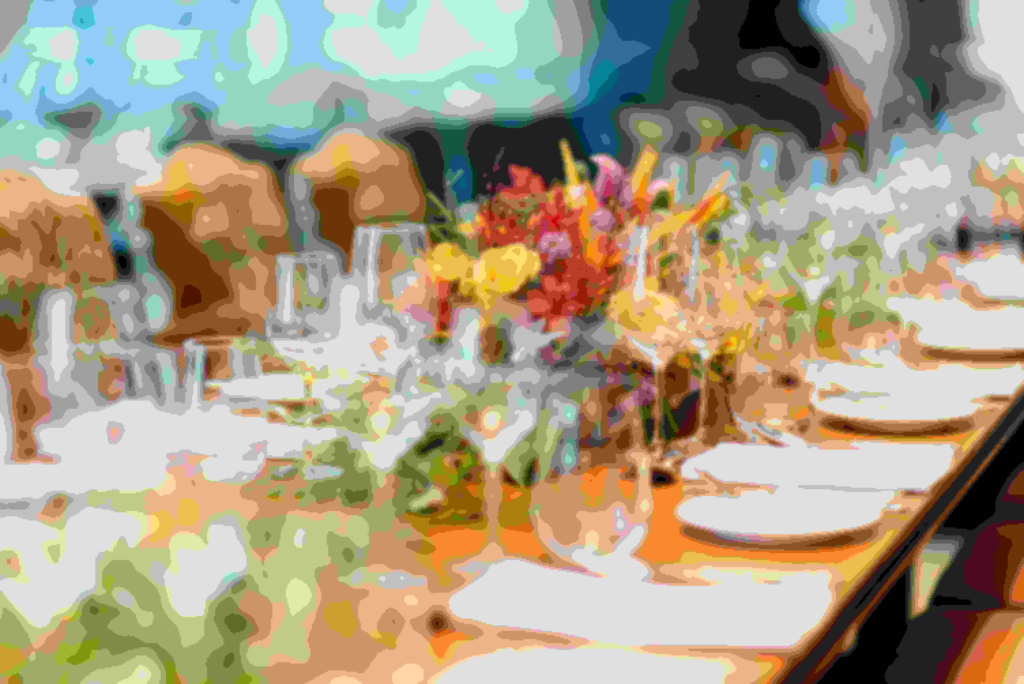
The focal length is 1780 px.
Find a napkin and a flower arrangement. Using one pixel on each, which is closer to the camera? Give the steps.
Napkin: at (645, 606), depth ≈ 129.7 cm
Flower arrangement: at (549, 244), depth ≈ 172.8 cm
Depths: 129.7 < 172.8
Closer: napkin
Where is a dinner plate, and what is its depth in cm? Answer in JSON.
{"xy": [784, 514], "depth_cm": 152.1}
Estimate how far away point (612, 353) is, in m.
1.730
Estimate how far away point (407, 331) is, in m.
1.723
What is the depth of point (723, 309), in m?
1.817
